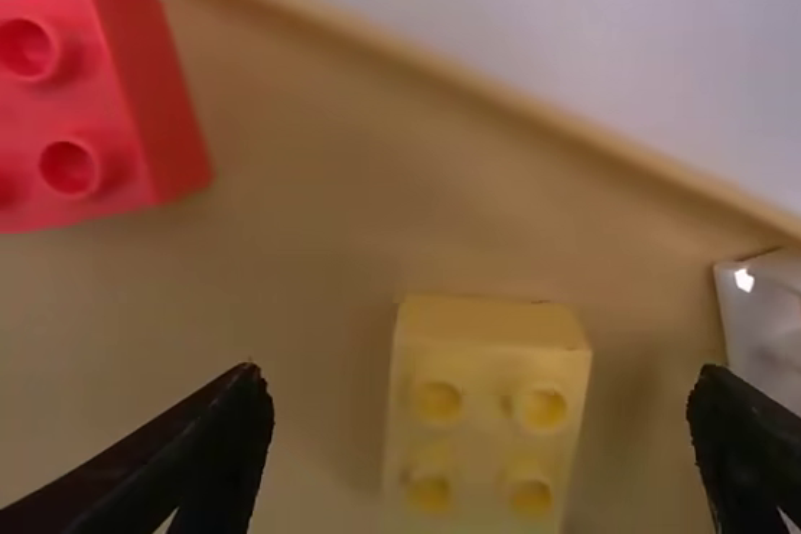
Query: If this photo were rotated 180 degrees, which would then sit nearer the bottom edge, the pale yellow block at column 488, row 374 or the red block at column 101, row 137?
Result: the red block
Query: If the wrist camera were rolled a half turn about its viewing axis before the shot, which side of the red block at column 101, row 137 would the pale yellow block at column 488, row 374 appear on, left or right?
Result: left
